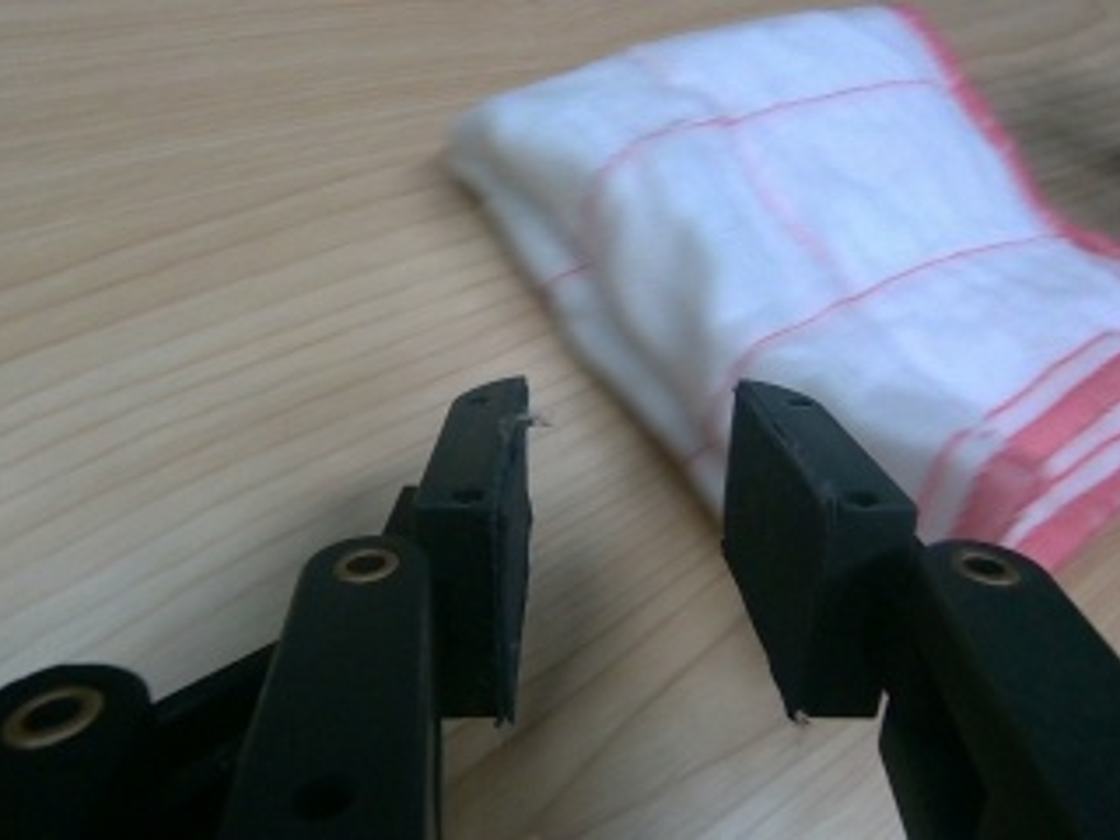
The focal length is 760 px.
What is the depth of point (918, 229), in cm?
16.6
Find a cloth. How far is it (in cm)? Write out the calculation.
Pixel: (754, 187)
Endpoints: (585, 68), (1115, 510)
Size in the image = √((1115 − 585)² + (510 − 68)²) = 690 px
True size ≈ 13.7 cm
Distance from the camera = focal length × true size ÷ size in the image = 760 × 13.7 ÷ 690 = 15.1 cm
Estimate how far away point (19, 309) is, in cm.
13.0
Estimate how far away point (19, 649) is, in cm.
10.2
